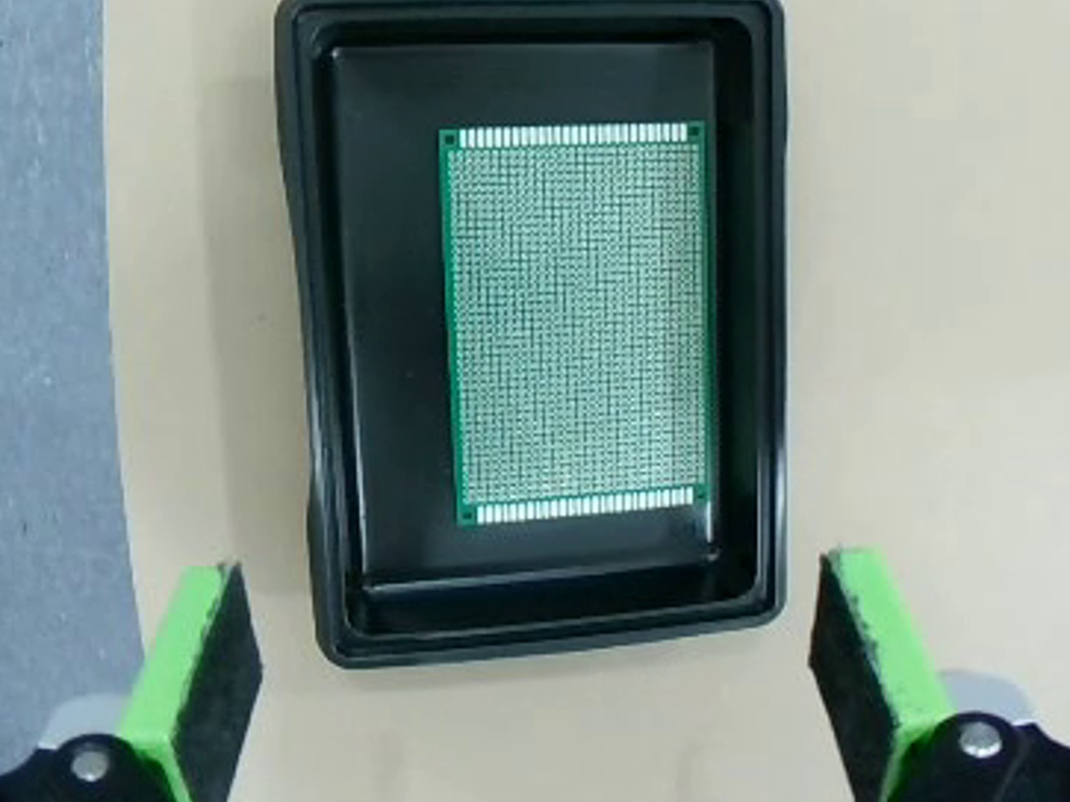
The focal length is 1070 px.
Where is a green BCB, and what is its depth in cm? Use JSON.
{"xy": [579, 328], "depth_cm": 31.7}
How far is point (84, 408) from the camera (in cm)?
115.1
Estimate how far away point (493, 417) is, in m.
0.316
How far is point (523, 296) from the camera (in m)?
0.314
